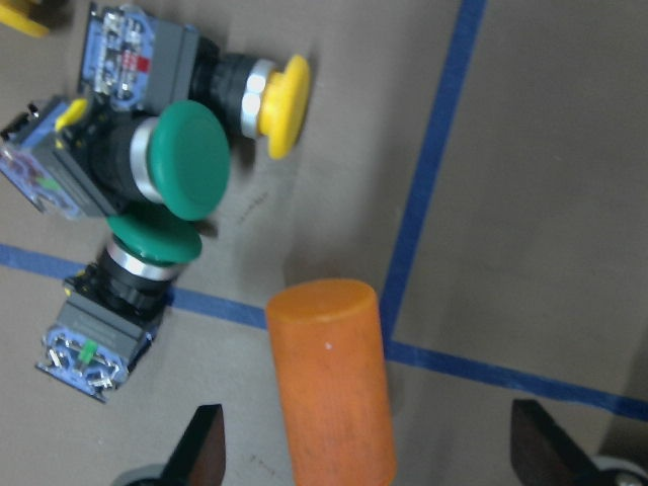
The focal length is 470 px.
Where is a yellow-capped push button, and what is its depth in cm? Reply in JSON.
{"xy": [287, 91], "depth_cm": 16.7}
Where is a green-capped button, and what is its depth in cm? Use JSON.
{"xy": [187, 149], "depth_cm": 15.3}
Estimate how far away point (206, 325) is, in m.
0.219
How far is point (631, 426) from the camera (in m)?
0.229
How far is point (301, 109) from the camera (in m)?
0.182
